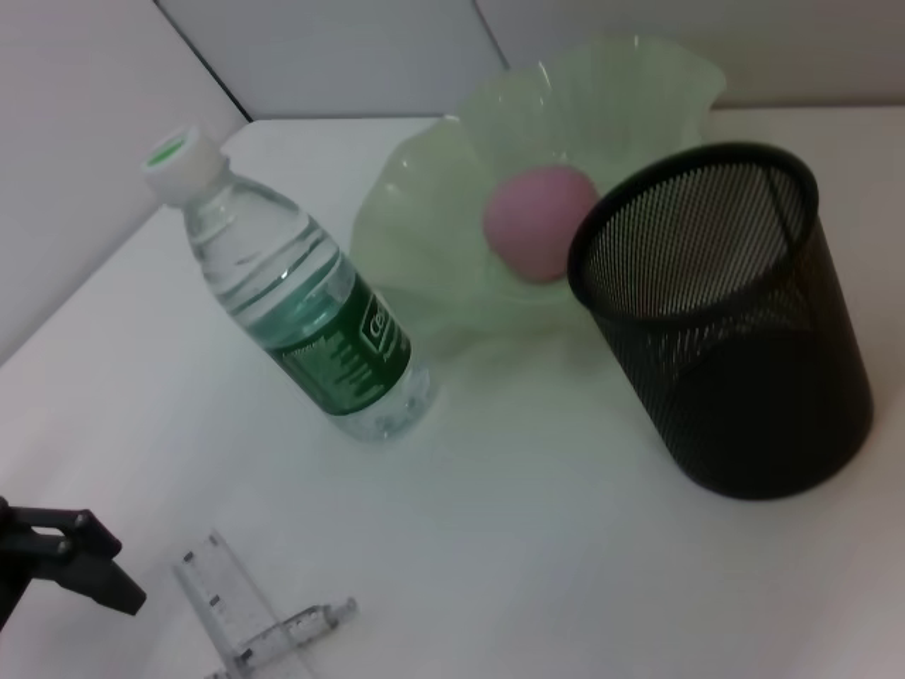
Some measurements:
comparing the white cap at (187,161) and the bottle, the one that's actually smaller is the white cap.
To be horizontally centred in the photo, the bottle would need to move right.
Left/right direction to push the pale green fruit plate at (614,105) to the bottle: left.
If the pale green fruit plate at (614,105) were picked up and set down at the white cap at (187,161), it would have traveled across the image to the left.
